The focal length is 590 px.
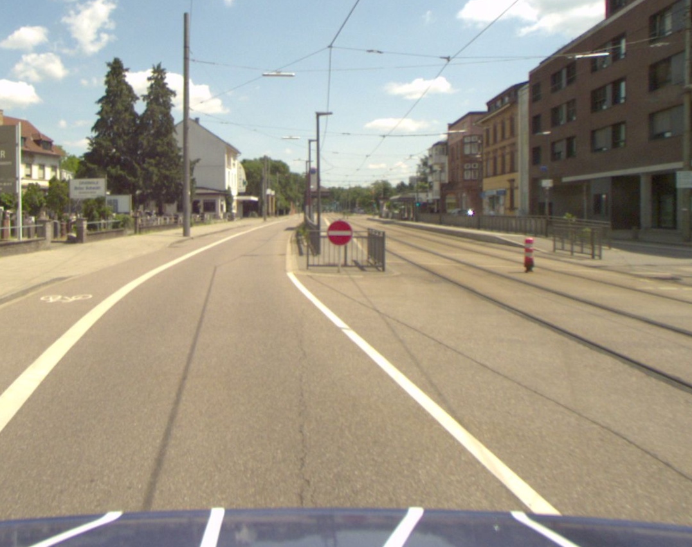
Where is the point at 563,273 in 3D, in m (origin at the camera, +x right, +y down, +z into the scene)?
(5.13, -0.10, 16.31)

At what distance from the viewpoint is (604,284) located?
46.3ft

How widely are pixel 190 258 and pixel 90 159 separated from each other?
4103 cm

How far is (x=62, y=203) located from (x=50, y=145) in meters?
42.2

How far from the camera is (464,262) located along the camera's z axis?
62.2 feet

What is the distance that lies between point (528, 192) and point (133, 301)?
5644cm

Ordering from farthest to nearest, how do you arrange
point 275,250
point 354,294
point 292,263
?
1. point 275,250
2. point 292,263
3. point 354,294

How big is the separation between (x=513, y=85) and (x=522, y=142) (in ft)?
22.1

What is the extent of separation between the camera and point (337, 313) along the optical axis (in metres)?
9.36

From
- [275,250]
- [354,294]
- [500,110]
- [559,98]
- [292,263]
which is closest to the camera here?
[354,294]

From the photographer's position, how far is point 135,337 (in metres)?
7.40

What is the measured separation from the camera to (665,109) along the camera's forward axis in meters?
38.3

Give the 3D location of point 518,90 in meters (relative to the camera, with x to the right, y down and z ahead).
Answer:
(16.68, -19.08, 64.22)

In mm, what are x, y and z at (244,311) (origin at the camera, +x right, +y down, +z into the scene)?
(-1710, 592, 9266)

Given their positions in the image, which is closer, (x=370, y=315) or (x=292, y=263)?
(x=370, y=315)

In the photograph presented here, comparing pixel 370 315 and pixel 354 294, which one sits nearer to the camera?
pixel 370 315

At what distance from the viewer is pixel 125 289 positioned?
38.0 ft

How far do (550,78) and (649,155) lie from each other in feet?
57.4

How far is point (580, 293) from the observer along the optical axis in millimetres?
12616

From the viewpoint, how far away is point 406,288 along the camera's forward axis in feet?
40.8

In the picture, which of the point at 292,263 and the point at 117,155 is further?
the point at 117,155

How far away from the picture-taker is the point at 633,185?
146 feet

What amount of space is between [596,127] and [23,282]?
43842 millimetres
